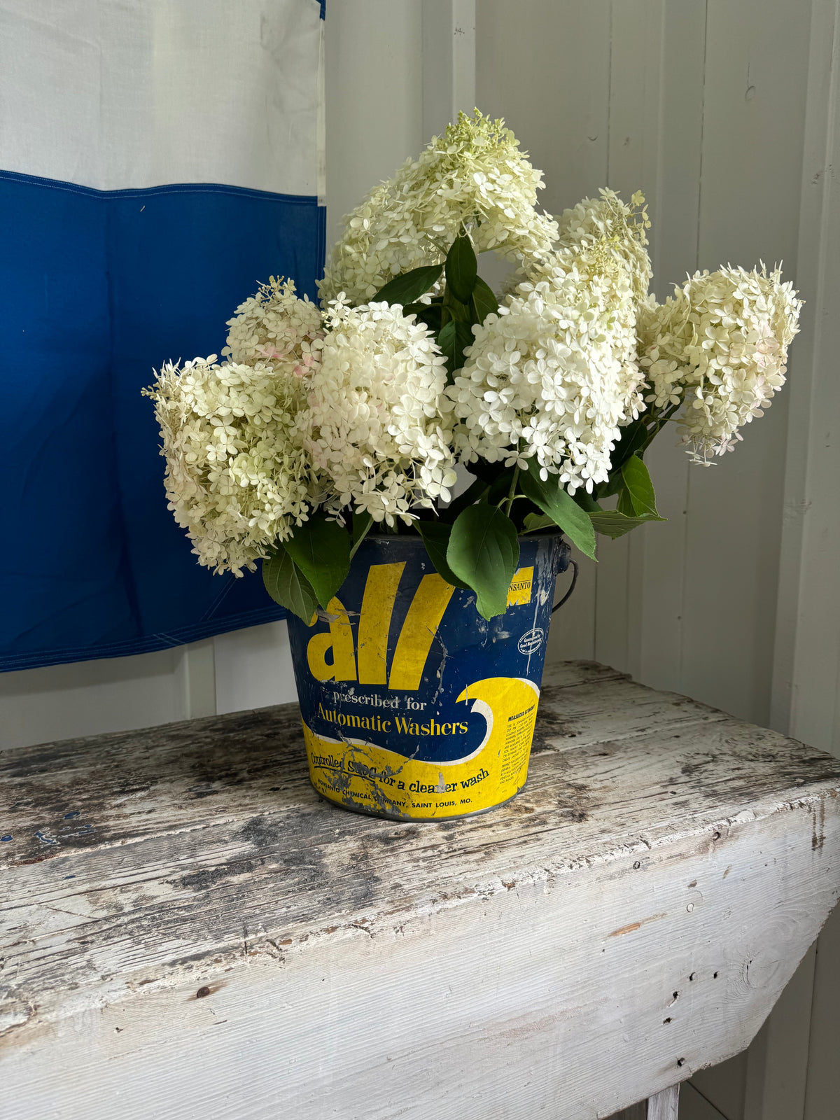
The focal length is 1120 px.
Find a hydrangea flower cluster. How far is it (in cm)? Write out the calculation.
Pixel: (462, 380)
Edge pixels: (166, 474), (789, 285)
Apparent span = sqrt((789 - 166)^2 + (474 - 285)^2) = 651 px
Actual span: about 58.5 cm
Depth = focal length * actual span / apparent span = 1120 * 58.5 / 651 = 100.6 cm
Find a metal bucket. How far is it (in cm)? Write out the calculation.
Pixel: (423, 683)
Edge pixels: (352, 809), (522, 537)
Apparent span = sqrt((522 - 352)^2 + (809 - 537)^2) = 321 px
Actual span: about 30.8 cm
Depth = focal length * actual span / apparent span = 1120 * 30.8 / 321 = 107.5 cm
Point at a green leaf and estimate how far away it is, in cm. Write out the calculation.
Pixel: (484, 556)
Edge pixels: (477, 505), (492, 617)
Apparent span = sqrt((492 - 477)^2 + (617 - 505)^2) = 113 px
Actual span: about 9.9 cm
Depth = focal length * actual span / apparent span = 1120 * 9.9 / 113 = 98.1 cm
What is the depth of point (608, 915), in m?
1.03
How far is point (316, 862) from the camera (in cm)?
102.1
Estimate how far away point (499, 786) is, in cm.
112.4
